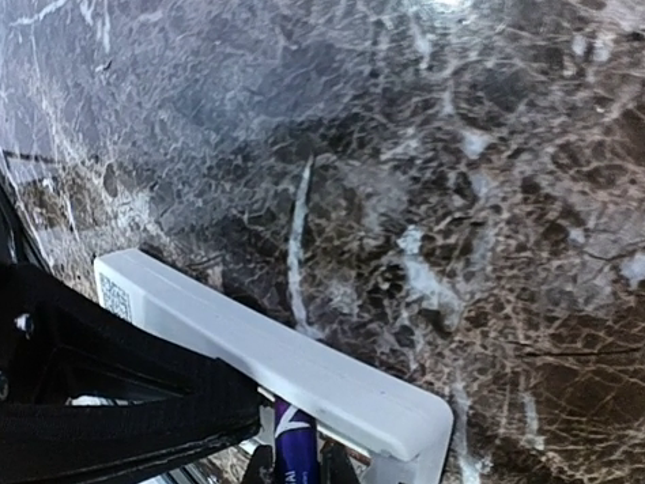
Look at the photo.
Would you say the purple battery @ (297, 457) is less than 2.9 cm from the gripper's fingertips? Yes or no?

Yes

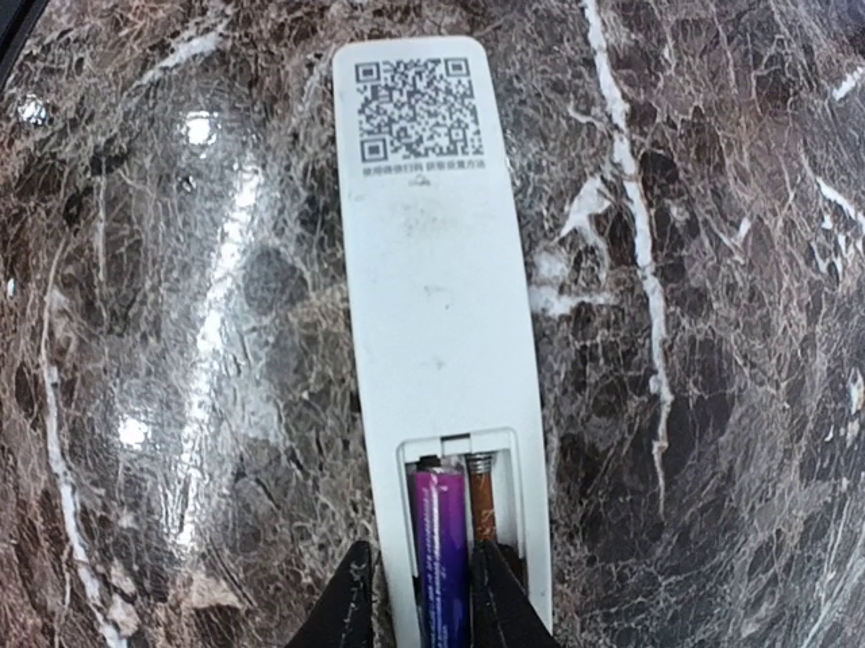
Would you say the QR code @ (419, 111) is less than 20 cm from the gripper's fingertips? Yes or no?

Yes

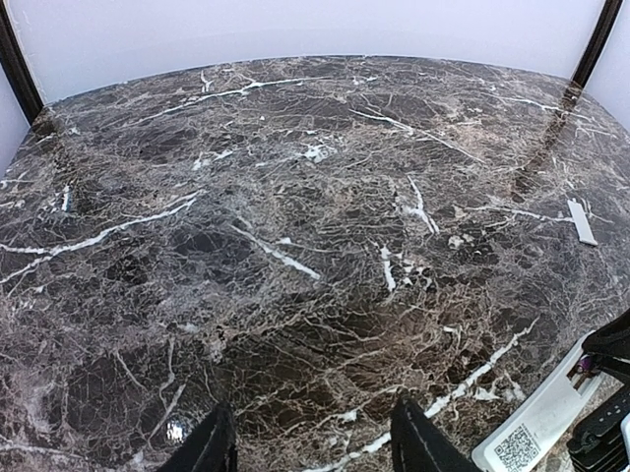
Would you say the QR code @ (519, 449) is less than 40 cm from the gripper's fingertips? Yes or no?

Yes

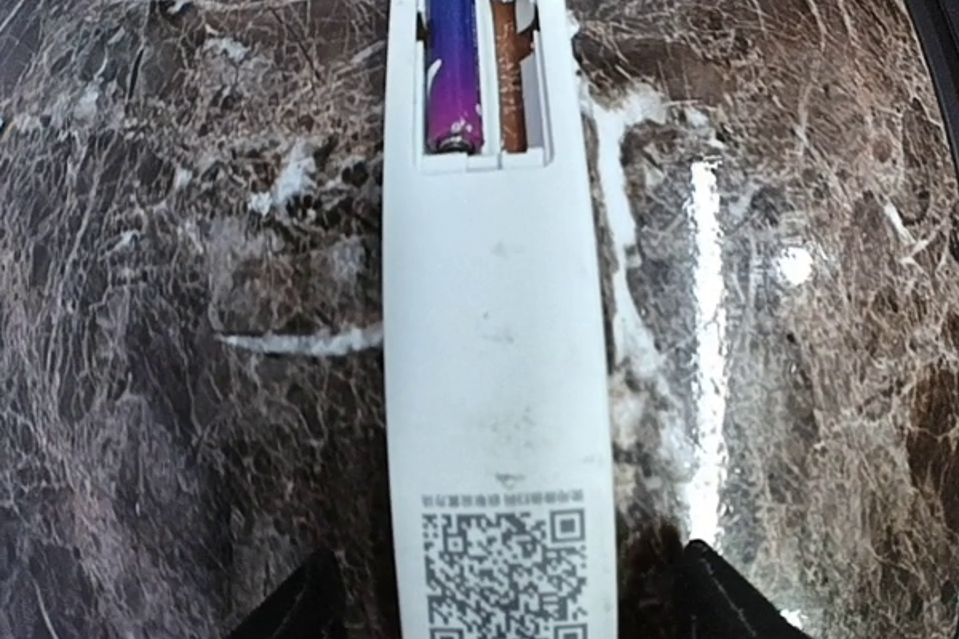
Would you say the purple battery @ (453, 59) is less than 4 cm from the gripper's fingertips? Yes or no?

No

